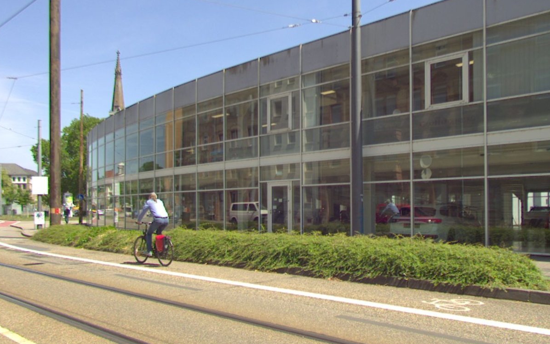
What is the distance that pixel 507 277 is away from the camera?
7.29 metres

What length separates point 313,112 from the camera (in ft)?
54.2

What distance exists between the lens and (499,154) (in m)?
12.9

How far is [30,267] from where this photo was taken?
11.9 meters

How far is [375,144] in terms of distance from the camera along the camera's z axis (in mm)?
14348

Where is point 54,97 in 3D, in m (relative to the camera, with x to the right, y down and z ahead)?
(-11.09, -3.62, 23.80)

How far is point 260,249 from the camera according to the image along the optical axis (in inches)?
433

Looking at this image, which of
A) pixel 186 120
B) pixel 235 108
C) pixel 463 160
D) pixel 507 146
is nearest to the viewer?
pixel 507 146

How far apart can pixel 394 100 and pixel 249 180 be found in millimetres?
6995

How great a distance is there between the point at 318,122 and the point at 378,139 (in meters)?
3.49

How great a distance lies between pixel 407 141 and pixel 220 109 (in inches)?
356

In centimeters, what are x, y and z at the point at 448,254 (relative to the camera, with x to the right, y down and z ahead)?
(312, 144, 809)

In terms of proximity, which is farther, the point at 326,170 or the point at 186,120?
the point at 186,120

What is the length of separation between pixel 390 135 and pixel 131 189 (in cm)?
2000

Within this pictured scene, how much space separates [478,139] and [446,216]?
2795 mm

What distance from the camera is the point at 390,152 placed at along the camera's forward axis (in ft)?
46.1

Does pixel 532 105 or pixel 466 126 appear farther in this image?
pixel 466 126

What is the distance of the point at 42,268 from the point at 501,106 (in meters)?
12.4

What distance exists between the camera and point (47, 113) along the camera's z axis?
77.3 ft

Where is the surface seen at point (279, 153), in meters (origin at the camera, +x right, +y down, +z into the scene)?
(0.19, -0.68, 17.37)

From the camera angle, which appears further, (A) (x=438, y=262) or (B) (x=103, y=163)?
(B) (x=103, y=163)

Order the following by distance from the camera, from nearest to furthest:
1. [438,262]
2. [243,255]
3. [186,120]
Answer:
[438,262] → [243,255] → [186,120]

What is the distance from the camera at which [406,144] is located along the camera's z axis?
13.7m
